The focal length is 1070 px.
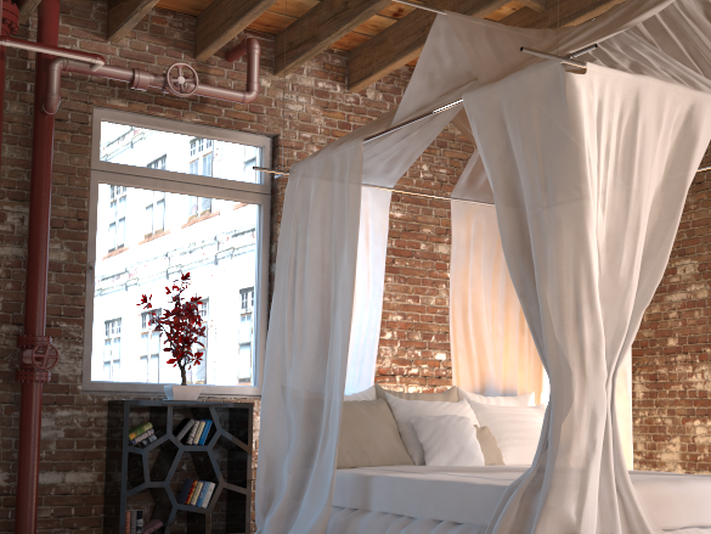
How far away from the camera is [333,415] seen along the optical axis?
5.18 m

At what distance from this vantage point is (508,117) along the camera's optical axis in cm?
433

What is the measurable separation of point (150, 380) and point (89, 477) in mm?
729

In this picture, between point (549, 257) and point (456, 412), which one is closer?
point (549, 257)

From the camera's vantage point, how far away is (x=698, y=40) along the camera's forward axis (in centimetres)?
499

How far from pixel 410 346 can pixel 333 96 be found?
1.87 m

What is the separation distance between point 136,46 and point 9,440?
2588 millimetres

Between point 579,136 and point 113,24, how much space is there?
3.74 m

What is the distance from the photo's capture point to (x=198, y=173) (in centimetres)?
718

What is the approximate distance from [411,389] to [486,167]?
3537 mm

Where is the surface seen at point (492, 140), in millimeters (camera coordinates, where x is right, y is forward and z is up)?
(560, 4415, 515)

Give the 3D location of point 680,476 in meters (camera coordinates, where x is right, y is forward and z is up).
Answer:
(1.47, 4.77, -0.94)

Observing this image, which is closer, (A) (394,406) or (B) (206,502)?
(A) (394,406)

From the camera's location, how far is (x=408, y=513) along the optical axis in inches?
186

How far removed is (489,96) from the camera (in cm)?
444

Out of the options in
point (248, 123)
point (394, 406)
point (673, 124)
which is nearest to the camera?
point (673, 124)

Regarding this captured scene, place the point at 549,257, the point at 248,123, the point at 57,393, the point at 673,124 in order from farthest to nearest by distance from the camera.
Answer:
the point at 248,123, the point at 57,393, the point at 673,124, the point at 549,257

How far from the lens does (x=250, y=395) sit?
7.18 m

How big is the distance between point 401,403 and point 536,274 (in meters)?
2.02

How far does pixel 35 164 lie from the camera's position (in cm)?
629

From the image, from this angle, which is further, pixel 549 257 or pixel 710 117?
pixel 710 117

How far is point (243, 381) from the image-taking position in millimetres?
7163

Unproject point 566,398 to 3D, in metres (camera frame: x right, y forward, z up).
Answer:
(0.79, 3.96, -0.49)
